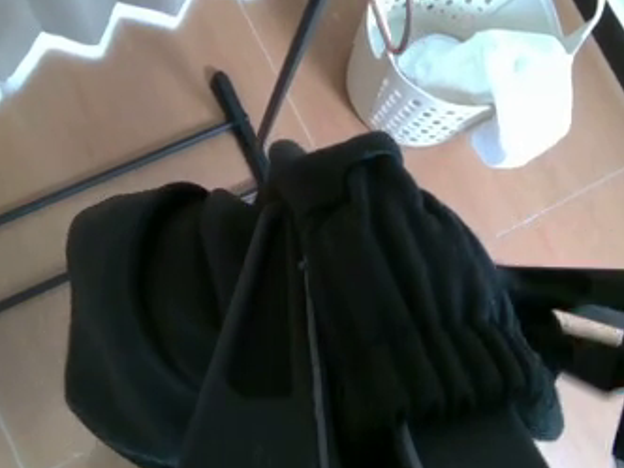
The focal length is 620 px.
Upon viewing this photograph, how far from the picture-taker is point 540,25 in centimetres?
127.8

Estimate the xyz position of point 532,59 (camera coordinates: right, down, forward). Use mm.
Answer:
(399, -318, 1132)

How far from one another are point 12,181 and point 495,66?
0.975 m

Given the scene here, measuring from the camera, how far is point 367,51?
3.896 ft

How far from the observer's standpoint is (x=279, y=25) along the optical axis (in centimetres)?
142.6

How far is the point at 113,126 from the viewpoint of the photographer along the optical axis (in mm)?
1294

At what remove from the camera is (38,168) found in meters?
1.243

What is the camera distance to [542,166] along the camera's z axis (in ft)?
4.933

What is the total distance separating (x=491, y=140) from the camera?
3.956 ft

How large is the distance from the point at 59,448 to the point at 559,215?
3.980 ft

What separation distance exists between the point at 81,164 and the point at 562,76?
957 millimetres

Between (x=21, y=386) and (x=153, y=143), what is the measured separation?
0.558m

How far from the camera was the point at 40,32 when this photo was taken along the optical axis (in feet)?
4.047

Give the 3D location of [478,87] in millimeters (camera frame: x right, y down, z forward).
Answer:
(311, -277, 1173)

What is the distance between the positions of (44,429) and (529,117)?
1081mm

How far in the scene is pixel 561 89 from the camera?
3.718ft

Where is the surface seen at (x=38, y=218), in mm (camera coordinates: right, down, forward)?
(-560, -31, 1223)
